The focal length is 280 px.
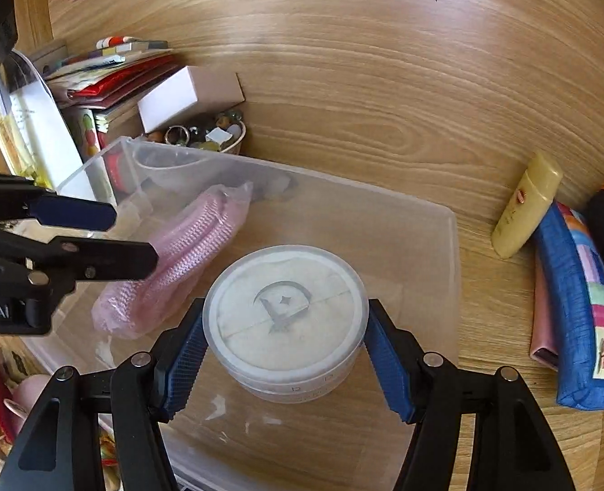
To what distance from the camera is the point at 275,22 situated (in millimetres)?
176

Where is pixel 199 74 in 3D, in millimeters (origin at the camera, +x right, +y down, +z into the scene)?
(-78, -132, 176)

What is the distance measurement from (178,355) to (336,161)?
0.224 m

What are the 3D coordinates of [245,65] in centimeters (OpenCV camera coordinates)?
(-4.9, -16.3, 21.1)

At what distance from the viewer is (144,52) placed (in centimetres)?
16.8

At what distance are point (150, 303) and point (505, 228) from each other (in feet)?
0.894

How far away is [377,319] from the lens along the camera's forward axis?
3.77 inches

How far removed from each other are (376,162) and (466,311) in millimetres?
152

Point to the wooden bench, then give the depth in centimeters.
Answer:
(380, 93), 19.8 centimeters

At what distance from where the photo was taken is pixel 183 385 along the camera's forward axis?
0.244ft

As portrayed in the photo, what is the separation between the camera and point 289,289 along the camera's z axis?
10.1 cm

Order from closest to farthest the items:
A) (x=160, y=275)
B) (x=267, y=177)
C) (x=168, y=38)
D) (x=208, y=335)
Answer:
(x=208, y=335)
(x=160, y=275)
(x=267, y=177)
(x=168, y=38)

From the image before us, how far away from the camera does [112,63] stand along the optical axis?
0.158 meters

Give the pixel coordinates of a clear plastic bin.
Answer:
[443, 224]

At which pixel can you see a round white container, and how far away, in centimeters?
[285, 318], 9.4 centimeters

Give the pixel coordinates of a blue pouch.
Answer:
[578,309]

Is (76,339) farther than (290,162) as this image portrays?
No

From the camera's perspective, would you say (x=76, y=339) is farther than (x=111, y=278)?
Yes

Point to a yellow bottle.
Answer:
(528,201)

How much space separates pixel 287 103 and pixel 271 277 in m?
0.187

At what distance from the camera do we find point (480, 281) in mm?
195

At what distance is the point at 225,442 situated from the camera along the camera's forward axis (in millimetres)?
118
